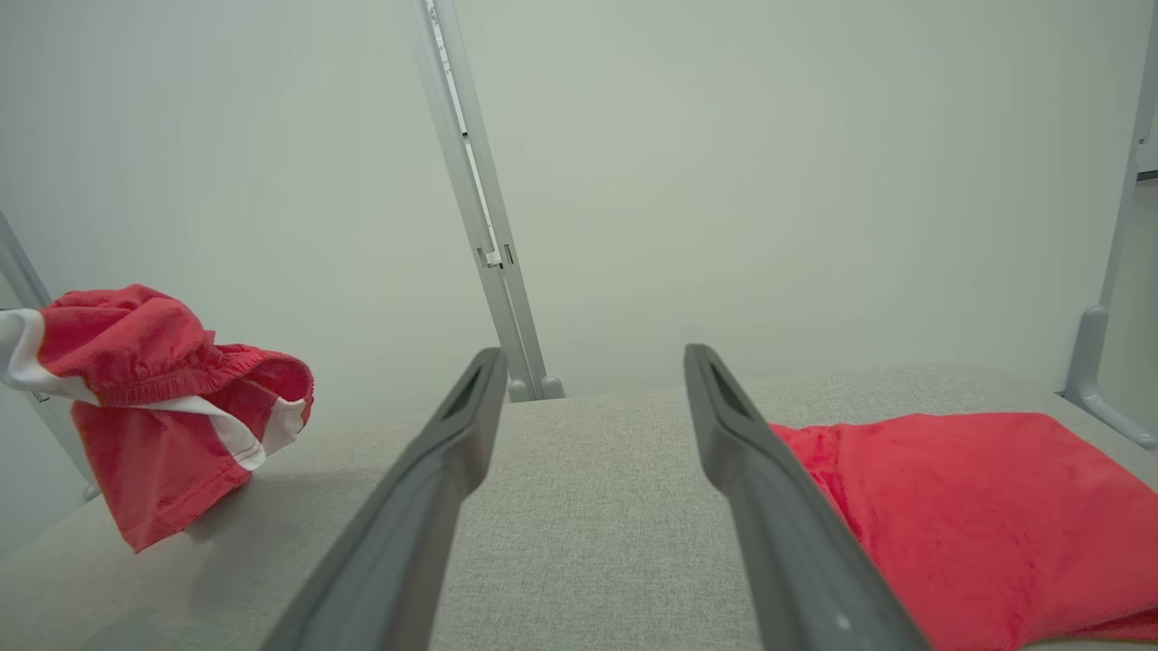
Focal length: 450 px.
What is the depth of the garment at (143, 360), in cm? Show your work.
Real size ≈ 16.1 cm
Edge pixels: (90, 291), (241, 485)
Apparent size = √((241 - 90)² + (485 - 291)²) = 246 px
Distance = focal length × real size / apparent size = 450 × 16.1 / 246 = 29.5 cm
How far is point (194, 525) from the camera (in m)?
0.411
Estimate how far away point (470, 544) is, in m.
0.322
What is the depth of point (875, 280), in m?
0.730
